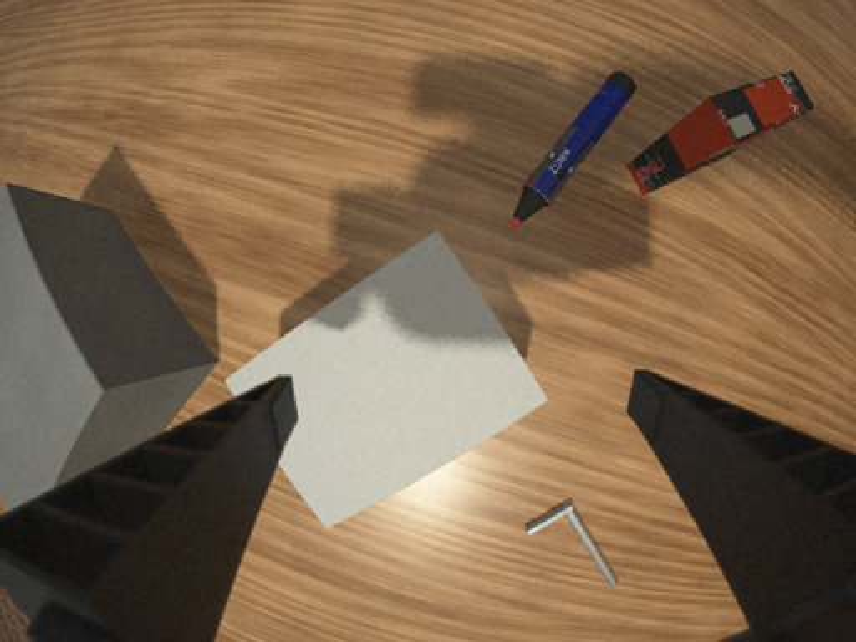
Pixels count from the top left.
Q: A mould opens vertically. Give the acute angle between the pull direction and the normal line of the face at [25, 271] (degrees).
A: 0
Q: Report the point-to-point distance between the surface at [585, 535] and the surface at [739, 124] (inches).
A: 8.0
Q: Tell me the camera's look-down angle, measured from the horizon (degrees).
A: 86
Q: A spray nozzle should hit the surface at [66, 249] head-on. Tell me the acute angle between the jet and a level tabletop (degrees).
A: 0
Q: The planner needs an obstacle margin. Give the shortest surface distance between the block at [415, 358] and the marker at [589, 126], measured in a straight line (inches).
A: 1.2
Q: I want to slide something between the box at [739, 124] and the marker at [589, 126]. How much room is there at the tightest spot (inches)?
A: 0.8
